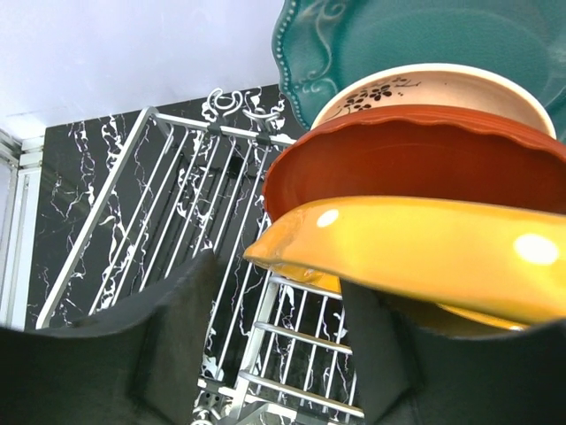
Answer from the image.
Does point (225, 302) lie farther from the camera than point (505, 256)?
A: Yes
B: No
A: Yes
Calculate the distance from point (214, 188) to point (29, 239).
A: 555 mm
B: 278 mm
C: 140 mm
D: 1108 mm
B: 278 mm
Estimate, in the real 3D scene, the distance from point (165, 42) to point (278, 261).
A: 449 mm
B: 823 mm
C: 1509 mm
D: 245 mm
A: 449 mm
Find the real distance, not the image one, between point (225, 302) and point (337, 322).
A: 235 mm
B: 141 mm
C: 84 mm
B: 141 mm
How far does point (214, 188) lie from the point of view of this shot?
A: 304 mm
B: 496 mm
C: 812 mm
B: 496 mm
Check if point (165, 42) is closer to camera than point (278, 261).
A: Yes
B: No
B: No
